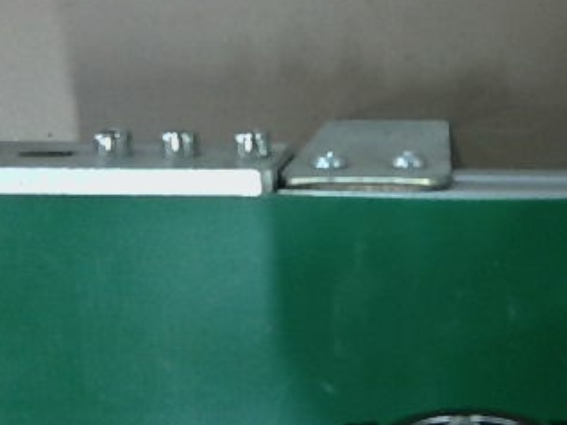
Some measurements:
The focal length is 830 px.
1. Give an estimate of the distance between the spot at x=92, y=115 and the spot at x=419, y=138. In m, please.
0.096 m.
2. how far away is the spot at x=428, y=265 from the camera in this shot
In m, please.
0.162 m.
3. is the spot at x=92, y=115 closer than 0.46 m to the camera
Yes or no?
Yes.
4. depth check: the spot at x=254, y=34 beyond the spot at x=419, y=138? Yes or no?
Yes.
